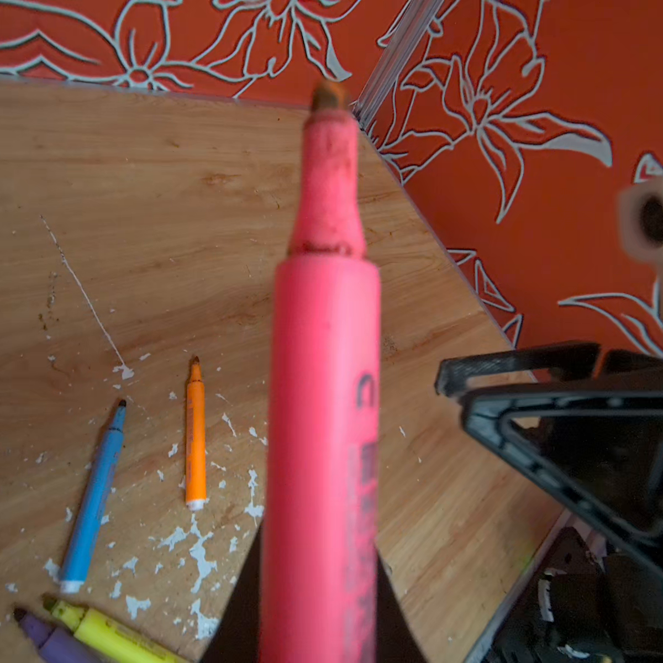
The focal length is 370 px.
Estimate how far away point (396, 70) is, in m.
0.733
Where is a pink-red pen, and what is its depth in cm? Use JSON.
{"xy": [318, 526], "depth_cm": 4.6}
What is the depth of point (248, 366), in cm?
38.5
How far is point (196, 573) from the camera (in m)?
0.282
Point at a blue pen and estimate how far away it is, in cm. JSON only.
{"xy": [86, 528], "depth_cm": 25.7}
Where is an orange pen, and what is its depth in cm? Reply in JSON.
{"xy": [196, 392], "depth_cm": 33.5}
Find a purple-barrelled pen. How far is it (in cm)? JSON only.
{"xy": [53, 636], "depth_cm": 22.7}
